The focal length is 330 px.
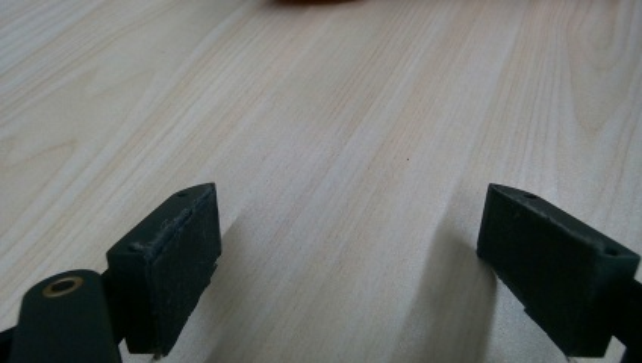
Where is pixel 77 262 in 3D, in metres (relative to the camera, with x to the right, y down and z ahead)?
(-0.075, 0.025, 0.101)

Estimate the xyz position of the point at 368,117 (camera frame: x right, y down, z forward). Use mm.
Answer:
(18, -25, 128)

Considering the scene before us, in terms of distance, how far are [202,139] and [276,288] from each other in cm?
6.2

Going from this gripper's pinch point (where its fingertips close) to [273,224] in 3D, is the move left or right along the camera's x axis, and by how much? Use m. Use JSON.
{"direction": "left", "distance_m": 0.025}

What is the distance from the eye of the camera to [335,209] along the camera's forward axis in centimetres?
11.0

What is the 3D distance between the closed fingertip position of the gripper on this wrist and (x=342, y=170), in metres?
0.01

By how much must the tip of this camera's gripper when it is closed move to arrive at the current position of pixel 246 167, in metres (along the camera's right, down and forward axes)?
(-0.036, -0.013, 0.004)

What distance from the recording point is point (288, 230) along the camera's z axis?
10.6 centimetres

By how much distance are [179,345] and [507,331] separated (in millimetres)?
93

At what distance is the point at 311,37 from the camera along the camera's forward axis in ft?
0.49

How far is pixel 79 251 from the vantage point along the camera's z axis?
4.03 inches

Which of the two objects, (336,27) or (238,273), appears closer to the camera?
(238,273)

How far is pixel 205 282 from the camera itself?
0.08 m

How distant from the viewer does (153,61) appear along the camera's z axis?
14.1cm

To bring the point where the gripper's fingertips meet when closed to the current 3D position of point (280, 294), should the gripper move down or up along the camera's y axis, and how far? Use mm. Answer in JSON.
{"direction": "down", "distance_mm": 26}

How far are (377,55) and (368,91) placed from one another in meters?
0.02

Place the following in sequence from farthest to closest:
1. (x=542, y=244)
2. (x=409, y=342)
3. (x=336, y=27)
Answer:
(x=336, y=27), (x=409, y=342), (x=542, y=244)

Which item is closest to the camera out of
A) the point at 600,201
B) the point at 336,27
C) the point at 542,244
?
the point at 542,244

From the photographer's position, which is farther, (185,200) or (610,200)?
(610,200)

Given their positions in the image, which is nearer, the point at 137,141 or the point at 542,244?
the point at 542,244

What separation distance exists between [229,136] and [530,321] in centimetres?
11.5

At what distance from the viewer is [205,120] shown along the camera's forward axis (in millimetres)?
127

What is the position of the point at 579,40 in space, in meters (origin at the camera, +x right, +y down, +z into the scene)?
(0.119, -0.065, 0.150)

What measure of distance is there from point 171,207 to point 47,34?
141mm

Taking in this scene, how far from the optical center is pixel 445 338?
0.09 meters

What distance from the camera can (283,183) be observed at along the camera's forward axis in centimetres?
11.4

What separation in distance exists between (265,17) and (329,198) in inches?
3.93
